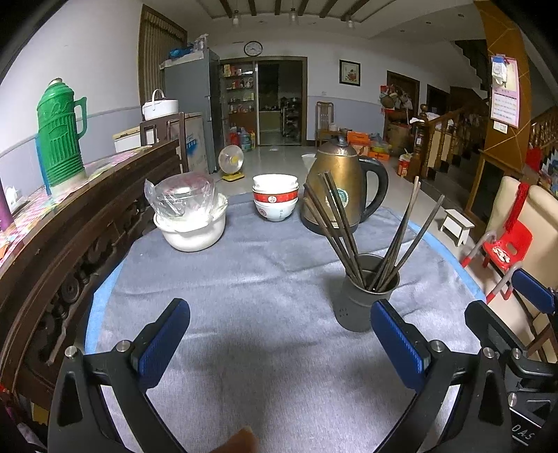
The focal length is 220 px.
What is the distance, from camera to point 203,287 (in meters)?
0.381

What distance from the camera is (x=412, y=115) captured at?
3.796m

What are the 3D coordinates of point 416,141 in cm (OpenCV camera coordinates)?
(202.7, -143.0, 242.0)

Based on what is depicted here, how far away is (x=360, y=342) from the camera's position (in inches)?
11.12

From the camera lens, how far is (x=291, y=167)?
301.7 cm

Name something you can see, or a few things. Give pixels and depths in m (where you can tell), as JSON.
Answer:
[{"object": "wooden sideboard", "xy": [70, 223]}, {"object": "plastic-wrapped bowl", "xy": [190, 216], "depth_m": 0.406}, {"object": "bronze electric kettle", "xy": [344, 188], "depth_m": 0.450}, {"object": "green thermos", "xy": [61, 136]}, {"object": "dark grey holder cup", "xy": [363, 300], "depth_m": 0.258}]

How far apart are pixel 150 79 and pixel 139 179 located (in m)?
2.320

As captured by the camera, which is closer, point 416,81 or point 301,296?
point 301,296

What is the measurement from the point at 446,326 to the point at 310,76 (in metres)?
4.733

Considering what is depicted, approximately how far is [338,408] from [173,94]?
3131 millimetres

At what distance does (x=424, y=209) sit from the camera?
1.961m

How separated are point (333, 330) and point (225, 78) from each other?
4809mm

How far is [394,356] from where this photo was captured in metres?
0.076

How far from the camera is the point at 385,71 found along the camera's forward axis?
3.231 meters

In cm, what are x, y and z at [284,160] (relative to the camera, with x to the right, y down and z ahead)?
(10.2, -128.2, 331.1)

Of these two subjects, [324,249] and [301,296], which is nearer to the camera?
[301,296]

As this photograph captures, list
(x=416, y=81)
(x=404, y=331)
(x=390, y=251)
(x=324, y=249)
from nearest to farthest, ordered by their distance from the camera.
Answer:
(x=404, y=331) → (x=390, y=251) → (x=324, y=249) → (x=416, y=81)

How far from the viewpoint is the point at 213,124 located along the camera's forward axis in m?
2.484
